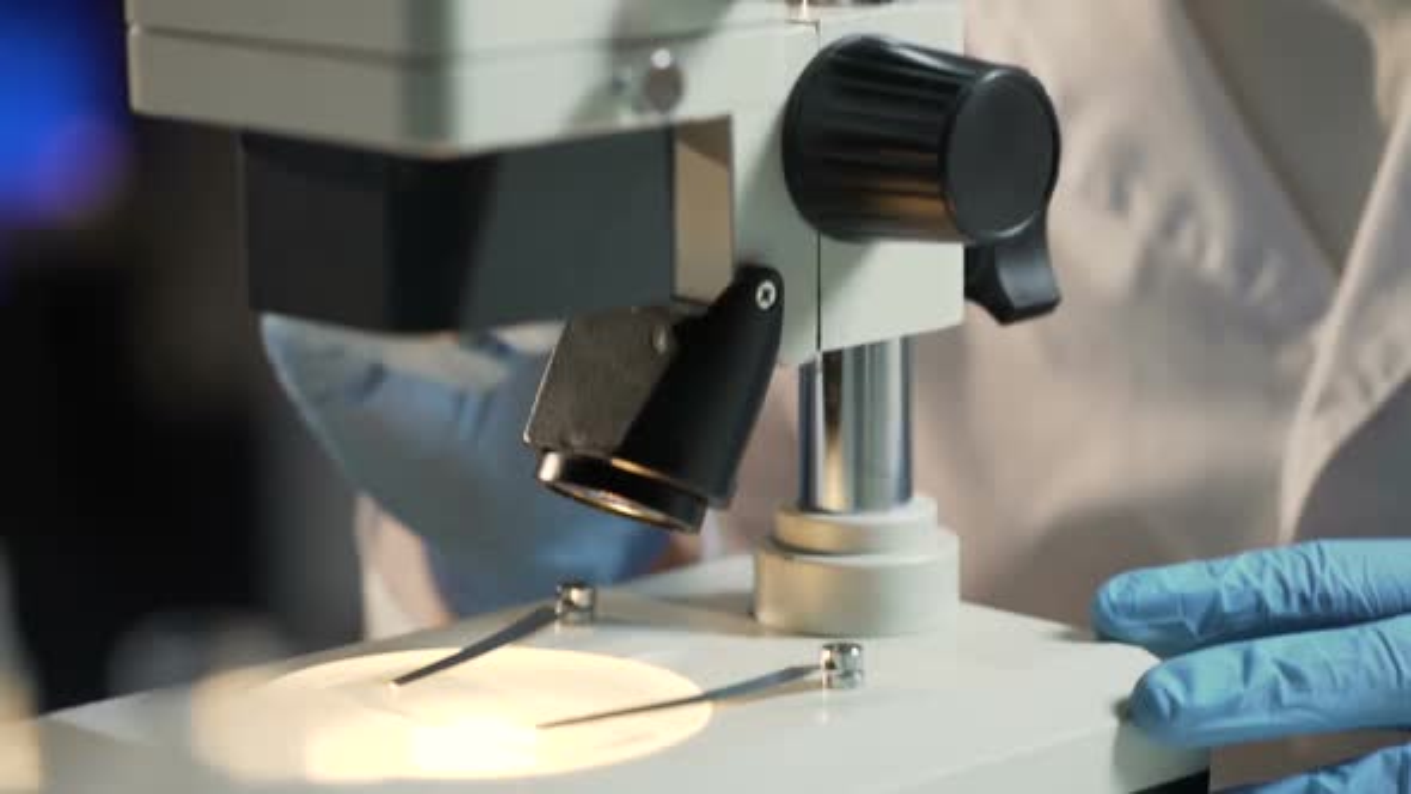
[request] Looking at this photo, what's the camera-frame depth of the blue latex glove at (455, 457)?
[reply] Close to 0.861 m.
